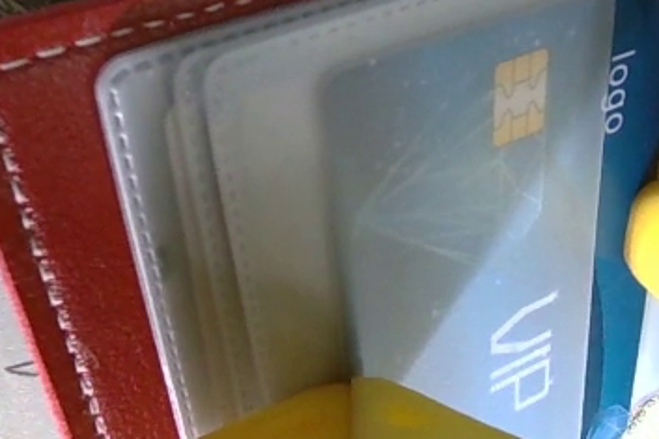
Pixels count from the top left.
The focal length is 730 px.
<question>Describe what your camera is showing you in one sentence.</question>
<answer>A red wallet with white stitching lies open close to the camera, showing clear plastic sleeves and a blue card marked VIP, with yellow gripper fingers at the edges of the view.</answer>
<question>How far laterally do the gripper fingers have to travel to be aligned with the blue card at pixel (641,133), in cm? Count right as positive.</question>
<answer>+4.2</answer>
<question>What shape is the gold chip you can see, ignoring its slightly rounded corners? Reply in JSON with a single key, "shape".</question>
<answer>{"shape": "rectangle"}</answer>
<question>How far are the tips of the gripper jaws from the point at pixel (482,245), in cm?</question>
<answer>2.8</answer>
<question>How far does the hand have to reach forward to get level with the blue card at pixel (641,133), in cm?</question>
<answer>2.7</answer>
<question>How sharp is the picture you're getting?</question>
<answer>Somewhat soft and blurry</answer>
